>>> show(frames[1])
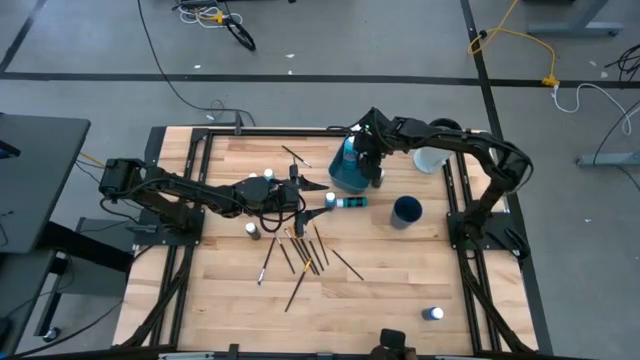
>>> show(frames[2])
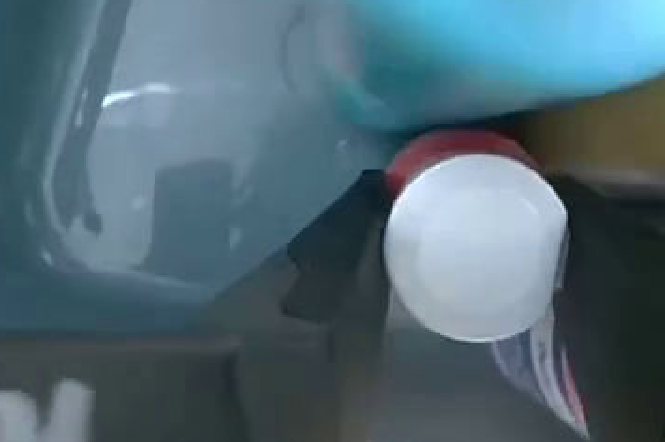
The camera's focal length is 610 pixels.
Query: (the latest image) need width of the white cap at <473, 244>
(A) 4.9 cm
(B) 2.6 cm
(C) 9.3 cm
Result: B
